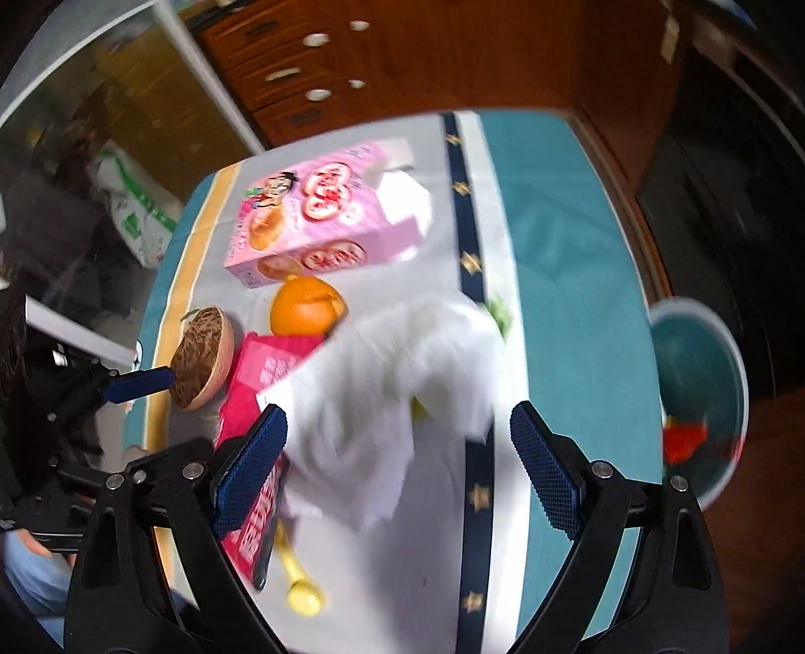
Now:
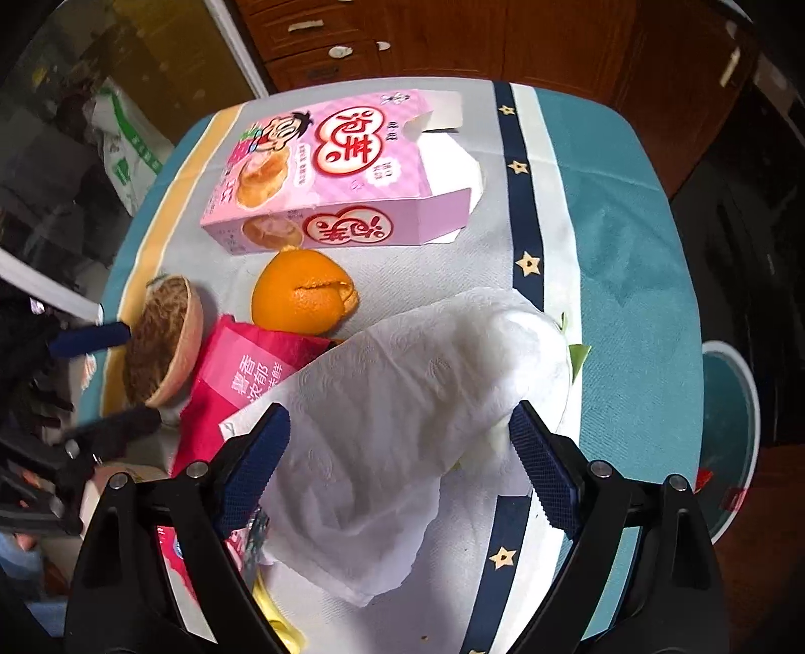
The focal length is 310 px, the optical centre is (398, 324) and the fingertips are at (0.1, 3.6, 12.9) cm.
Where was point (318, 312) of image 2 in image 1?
[319, 319]
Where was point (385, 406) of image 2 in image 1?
[364, 379]
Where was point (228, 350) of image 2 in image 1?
[254, 356]
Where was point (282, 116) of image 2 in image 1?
[275, 176]
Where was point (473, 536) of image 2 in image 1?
[449, 474]
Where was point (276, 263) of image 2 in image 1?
[285, 289]
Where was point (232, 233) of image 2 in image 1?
[249, 271]
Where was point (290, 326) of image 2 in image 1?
[300, 331]
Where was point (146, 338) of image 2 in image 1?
[186, 359]
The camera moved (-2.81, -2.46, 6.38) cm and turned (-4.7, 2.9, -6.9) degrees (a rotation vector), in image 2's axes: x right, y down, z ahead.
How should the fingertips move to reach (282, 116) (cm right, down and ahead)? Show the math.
Same point in image 1: (275, 176)
Lens distortion: too large to triangulate
Depth by eye ≈ 19.9 cm
Right of the camera ≈ -9.5 cm
Down from the camera ≈ -17.1 cm
From the fingertips = (right, down, depth) − fingertips = (-9.5, -17.1, 19.9) − (0.1, 3.6, 12.9) = (-9.6, -20.7, 7.0) cm
Between the fingers? no
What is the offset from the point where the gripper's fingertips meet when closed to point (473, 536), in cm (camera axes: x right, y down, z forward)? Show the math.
Same point in image 1: (449, 474)
Lens distortion: too large to triangulate
Depth by eye ≈ 14.0 cm
Right of the camera ≈ 4.2 cm
Down from the camera ≈ 11.8 cm
From the fingertips = (right, down, depth) − fingertips = (4.2, 11.8, 14.0) − (0.1, 3.6, 12.9) = (4.1, 8.2, 1.1) cm
Between the fingers? no
